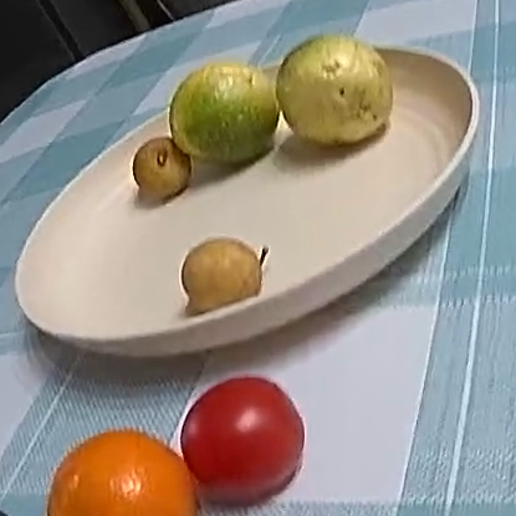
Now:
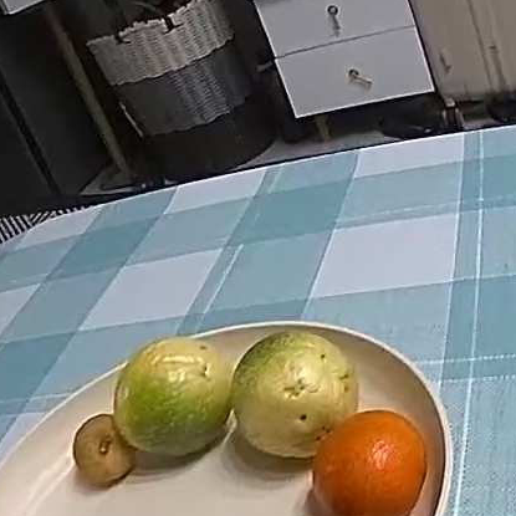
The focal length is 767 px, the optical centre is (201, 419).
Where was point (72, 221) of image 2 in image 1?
[118, 51]
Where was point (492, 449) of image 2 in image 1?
out of view
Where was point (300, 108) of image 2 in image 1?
out of view
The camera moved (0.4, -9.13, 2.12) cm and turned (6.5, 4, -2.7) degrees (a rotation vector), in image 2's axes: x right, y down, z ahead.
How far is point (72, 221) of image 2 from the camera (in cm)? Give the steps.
In image 1: (118, 51)
Lens distortion: too large to triangulate
Estimated depth ≈ 62.3 cm
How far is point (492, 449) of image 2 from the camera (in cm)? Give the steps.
In image 1: out of view, so can't triangulate
Estimated depth ≈ 26.7 cm
